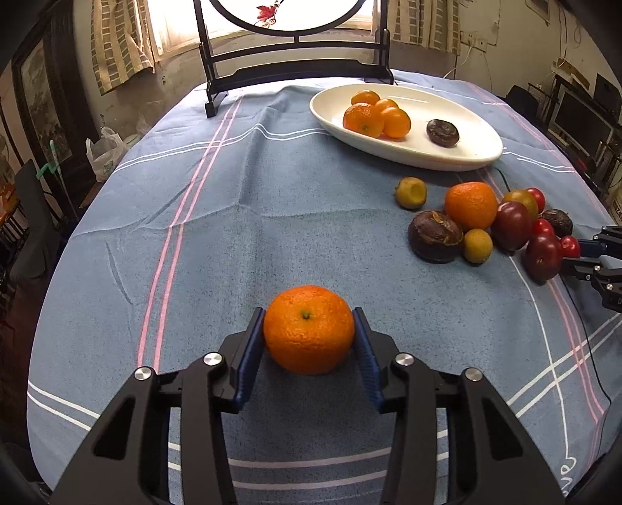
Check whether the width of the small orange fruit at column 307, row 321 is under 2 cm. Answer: no
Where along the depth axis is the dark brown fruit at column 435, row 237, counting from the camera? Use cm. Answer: 13.8 cm
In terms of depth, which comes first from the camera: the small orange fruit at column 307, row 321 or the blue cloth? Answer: the small orange fruit
